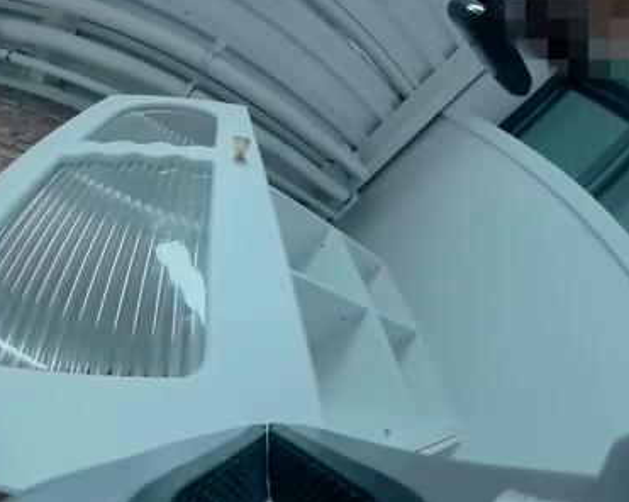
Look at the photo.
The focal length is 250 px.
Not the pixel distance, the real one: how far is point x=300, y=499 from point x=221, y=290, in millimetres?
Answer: about 115 millimetres
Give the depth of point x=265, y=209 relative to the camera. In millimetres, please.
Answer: about 226 millimetres
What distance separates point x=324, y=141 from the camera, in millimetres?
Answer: about 1246 millimetres
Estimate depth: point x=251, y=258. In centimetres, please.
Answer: about 17.2 centimetres
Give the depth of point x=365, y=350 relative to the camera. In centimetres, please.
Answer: about 56.6 centimetres
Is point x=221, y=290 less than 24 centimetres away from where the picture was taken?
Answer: yep
